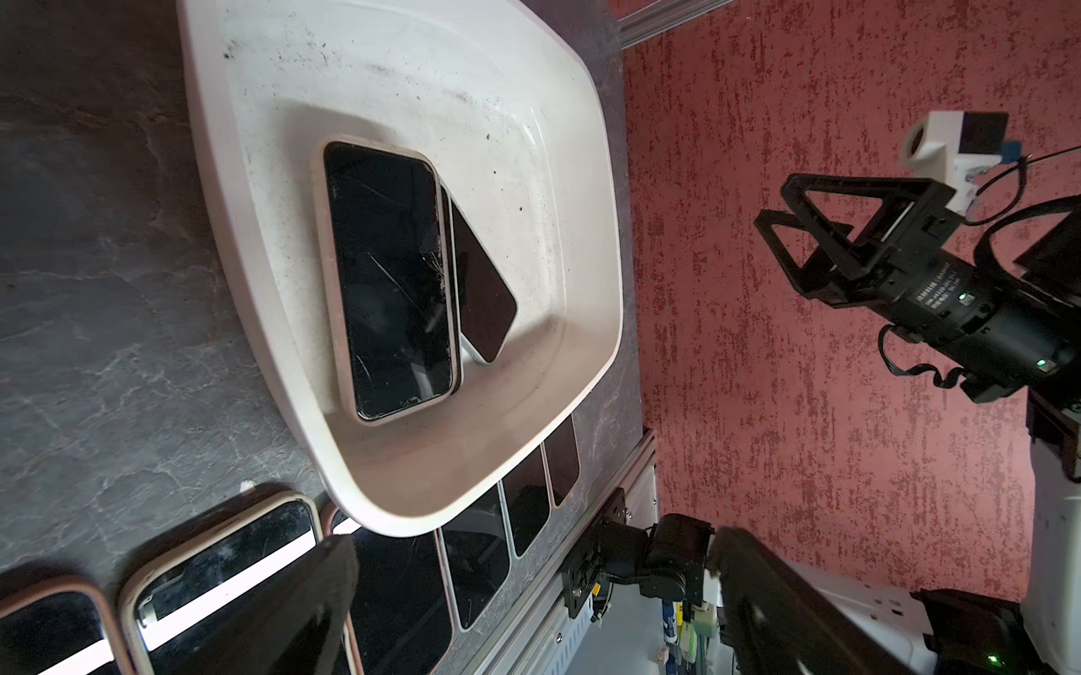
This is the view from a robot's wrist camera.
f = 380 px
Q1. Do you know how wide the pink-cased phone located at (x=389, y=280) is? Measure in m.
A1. Probably around 0.084 m.

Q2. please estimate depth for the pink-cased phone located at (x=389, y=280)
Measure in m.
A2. Roughly 0.232 m from the viewpoint.

